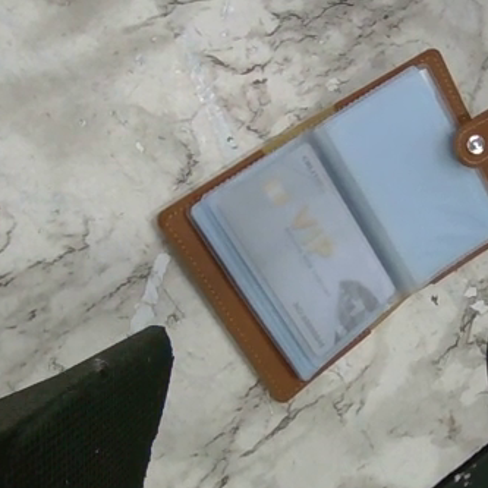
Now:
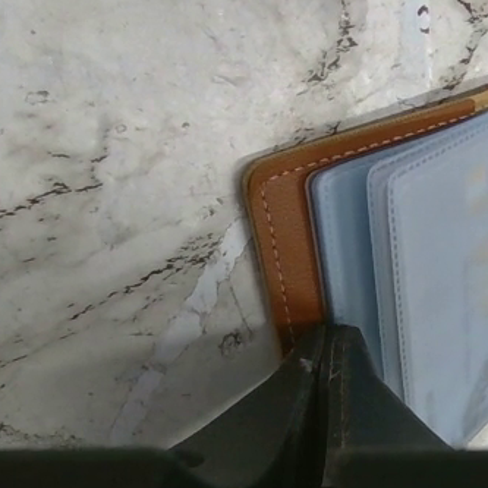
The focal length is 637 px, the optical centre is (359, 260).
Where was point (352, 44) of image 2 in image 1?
[196, 162]
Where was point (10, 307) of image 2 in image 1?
[58, 306]
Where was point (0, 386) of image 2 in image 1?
[59, 346]
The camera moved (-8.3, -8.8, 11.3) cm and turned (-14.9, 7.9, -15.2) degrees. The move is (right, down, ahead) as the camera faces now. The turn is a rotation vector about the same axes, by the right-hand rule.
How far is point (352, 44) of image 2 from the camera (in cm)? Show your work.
In image 1: (196, 162)
Lens distortion: small
With the camera's turn undone = (196, 162) rotated by (14.9, -7.9, 15.2) degrees = (140, -86)
Parallax in x = 140 − 352 = -212 px
Pixels from centre = 140 − 359 = -219 px
Depth = (focal length × move right − pixels from centre × move ahead) / parallax = (637 × (-8.3) − (-219) × 11.3) / (-212) = (-5287.1 − (-2474.7)) / (-212) = -2812.4 / (-212) = 13.3 cm
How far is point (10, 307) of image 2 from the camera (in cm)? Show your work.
In image 1: (58, 306)
Lens distortion: small
With the camera's turn undone = (58, 306) rotated by (14.9, -7.9, 15.2) degrees = (-48, 34)
Parallax in y = 34 − 307 = -273 px
Pixels from centre = 34 − 260 = -226 px
Depth = (focal length × move down − pixels from centre × move ahead) / parallax = (637 × (-8.8) − (-226) × 11.3) / (-273) = (-5605.6 − (-2553.8)) / (-273) = -3051.8 / (-273) = 11.2 cm
